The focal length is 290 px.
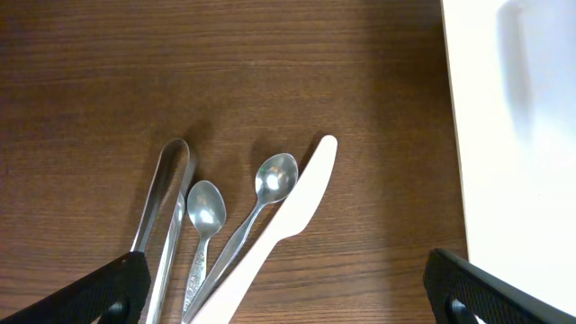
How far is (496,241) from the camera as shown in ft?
0.669

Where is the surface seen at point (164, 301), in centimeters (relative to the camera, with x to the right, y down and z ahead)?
(-8.9, 10.0, 20.8)

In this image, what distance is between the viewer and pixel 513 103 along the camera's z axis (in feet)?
0.692

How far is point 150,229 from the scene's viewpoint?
212 millimetres

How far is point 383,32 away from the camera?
21.9 cm

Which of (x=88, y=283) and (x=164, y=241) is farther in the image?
(x=164, y=241)

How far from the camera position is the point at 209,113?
8.57 inches

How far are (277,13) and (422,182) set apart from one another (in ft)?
0.546

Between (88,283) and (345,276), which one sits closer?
(88,283)

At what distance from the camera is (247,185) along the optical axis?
0.698ft

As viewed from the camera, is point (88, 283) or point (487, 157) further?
point (487, 157)

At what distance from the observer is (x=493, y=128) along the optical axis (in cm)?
21.0

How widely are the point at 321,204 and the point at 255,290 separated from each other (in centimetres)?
7.7

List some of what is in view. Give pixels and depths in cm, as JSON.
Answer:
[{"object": "white plastic knife", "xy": [292, 211], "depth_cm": 20.8}]

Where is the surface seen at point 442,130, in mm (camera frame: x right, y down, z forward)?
(113, -24, 213)

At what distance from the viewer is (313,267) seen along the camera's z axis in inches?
8.13

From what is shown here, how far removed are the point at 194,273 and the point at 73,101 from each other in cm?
16.0

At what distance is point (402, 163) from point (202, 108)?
15.2 centimetres
